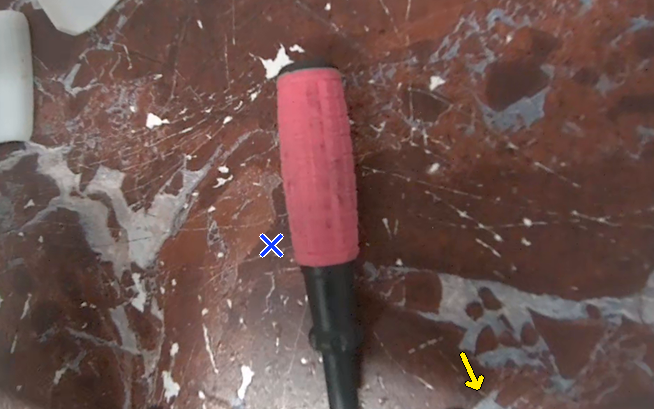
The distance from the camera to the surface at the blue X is six inches.
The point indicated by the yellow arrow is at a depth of six inches.
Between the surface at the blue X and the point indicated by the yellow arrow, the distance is three inches.
